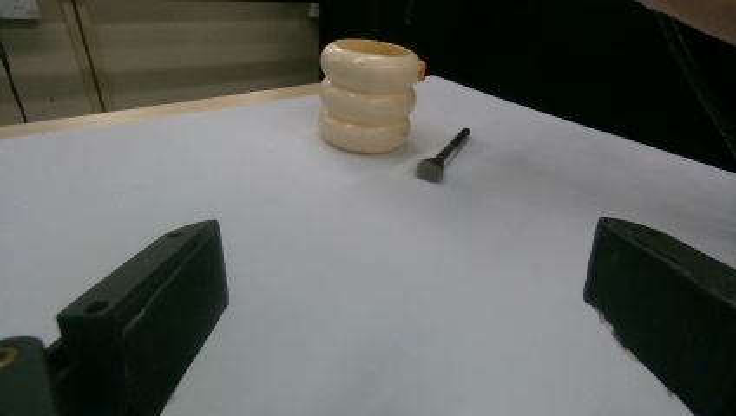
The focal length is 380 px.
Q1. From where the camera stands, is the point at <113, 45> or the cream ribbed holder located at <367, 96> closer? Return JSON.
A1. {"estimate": "cream ribbed holder located at <367, 96>"}

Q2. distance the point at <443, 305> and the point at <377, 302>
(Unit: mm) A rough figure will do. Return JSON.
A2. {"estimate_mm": 41}

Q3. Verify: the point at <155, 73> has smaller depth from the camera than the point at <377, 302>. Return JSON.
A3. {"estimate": false}

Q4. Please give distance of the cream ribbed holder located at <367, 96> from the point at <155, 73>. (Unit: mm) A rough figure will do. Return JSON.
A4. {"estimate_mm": 1351}

